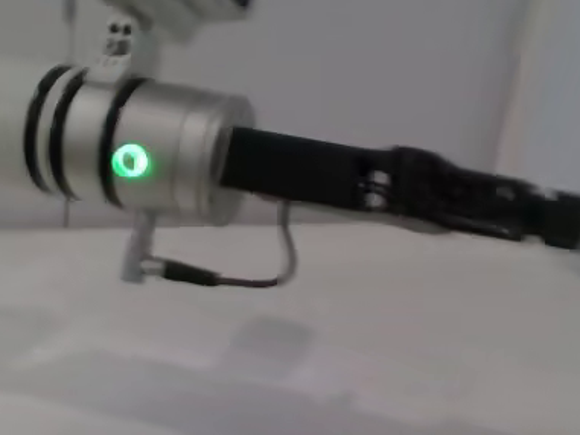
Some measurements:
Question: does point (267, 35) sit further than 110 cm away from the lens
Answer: no

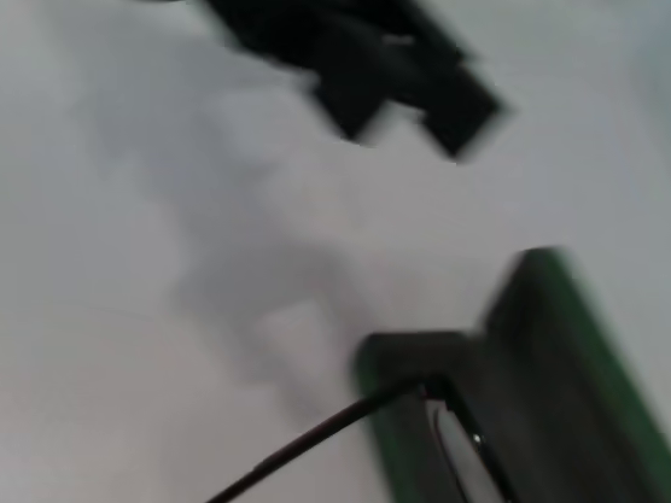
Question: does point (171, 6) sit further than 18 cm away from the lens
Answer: yes

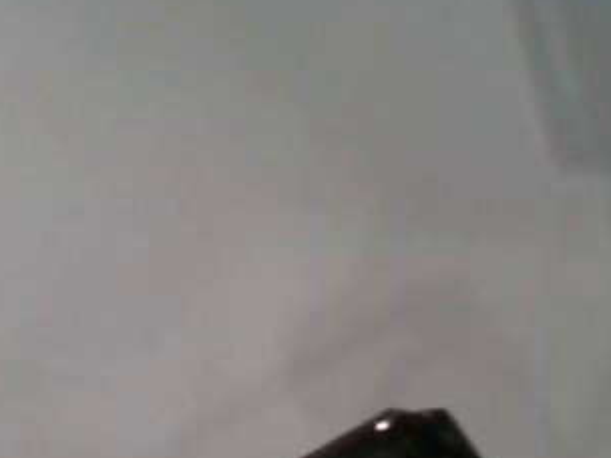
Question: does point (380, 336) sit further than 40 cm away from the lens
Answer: no

